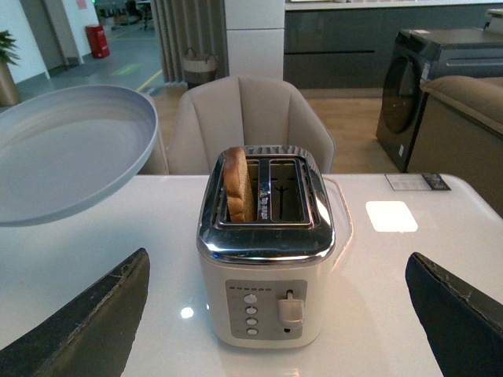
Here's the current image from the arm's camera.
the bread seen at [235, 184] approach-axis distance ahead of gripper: 24.5cm
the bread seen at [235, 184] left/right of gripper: left
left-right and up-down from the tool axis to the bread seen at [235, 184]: 2.7cm to the left, 10.6cm down
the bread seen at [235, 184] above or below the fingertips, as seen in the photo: above
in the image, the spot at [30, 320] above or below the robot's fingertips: below
